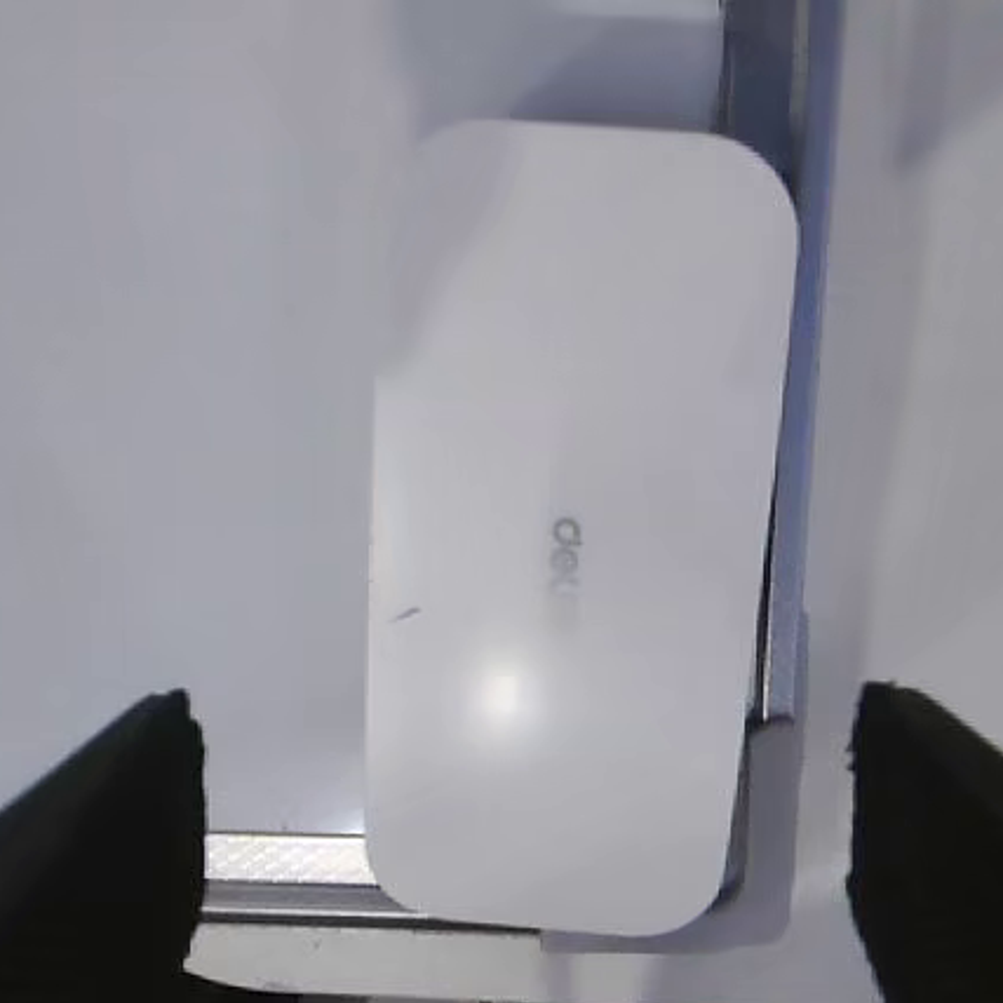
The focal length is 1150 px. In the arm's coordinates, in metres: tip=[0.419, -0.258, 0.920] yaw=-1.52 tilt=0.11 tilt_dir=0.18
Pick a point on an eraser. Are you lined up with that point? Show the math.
Eraser: pixel (564, 506)
Spot straight below the gripper: (520, 565)
Offset right in the picture ≈ 0.007 m
Offset up in the picture ≈ 0.010 m
Picture right, in the arm's axes = (cos(yaw), sin(yaw)) = (cos(-1.52), sin(-1.52)) = (0.051, -0.999)
Picture up, in the arm's axes = (-sin(yaw), cos(yaw)) = (0.999, 0.051)
Move = offset right * picture right + offset up * picture up = 0.007 * (0.051, -0.999) + 0.010 * (0.999, 0.051) = (0.010, -0.006) m
Target = tip + move = (0.419, -0.258) + (0.010, -0.006) = (0.429, -0.264) m
Distance to move = sqrt(0.010^2 + (-0.006)^2) = 0.012 m
Lined up (within 0.02 m)? 0.012 < 0.02, so yes
